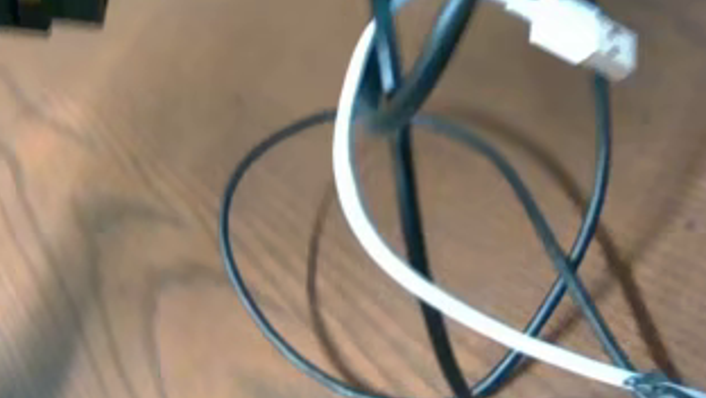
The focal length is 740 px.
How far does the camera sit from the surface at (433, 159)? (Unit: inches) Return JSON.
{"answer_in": 13.1}

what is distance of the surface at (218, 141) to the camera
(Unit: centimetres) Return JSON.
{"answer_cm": 42.9}

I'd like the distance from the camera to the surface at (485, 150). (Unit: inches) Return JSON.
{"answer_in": 12.5}

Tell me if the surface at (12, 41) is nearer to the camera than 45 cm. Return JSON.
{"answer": false}

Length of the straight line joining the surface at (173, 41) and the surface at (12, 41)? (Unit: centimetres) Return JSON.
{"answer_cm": 28.6}

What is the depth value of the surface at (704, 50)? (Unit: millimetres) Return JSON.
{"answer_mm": 288}

